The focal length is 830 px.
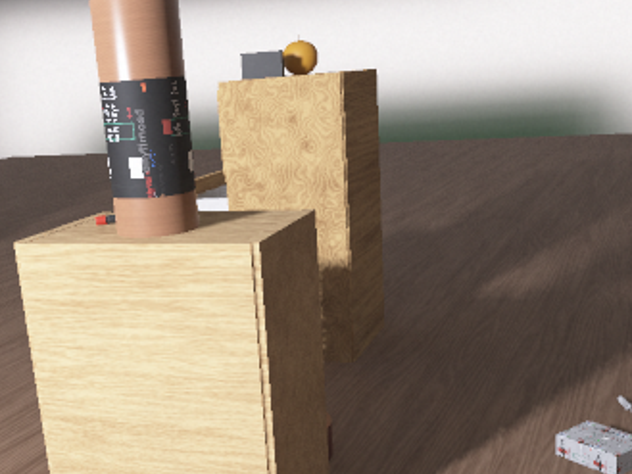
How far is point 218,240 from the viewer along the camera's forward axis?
2.632 feet

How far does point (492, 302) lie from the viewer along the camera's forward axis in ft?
5.932

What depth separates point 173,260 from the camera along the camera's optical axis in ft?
2.644

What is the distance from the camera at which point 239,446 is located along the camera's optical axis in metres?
0.827

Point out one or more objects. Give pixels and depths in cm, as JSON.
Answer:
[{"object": "block", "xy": [262, 64], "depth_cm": 145.8}, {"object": "box", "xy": [602, 448], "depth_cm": 104.4}]

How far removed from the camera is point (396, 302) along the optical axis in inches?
72.75

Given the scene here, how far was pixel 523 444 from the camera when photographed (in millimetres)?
1128

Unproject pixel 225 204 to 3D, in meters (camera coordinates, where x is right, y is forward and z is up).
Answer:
(-0.164, 1.510, 0.059)

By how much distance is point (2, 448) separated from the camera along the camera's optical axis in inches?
46.39

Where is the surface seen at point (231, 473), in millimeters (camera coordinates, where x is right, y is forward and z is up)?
(-86, 837, -243)

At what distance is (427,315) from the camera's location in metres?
1.736
